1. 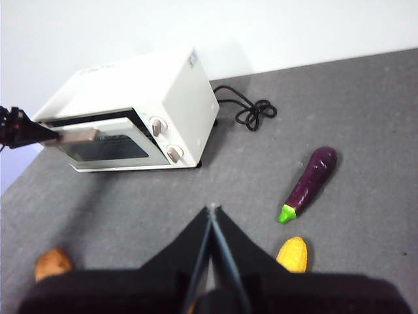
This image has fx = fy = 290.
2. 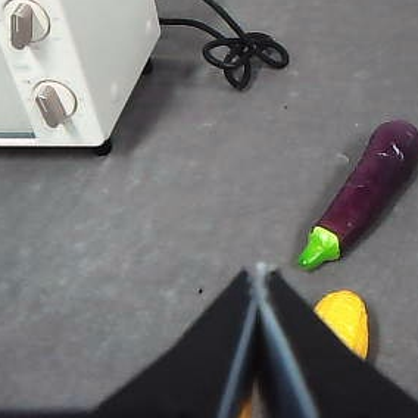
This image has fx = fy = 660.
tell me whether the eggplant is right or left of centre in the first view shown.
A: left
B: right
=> B
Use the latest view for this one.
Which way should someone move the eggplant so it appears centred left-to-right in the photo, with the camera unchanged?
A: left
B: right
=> A
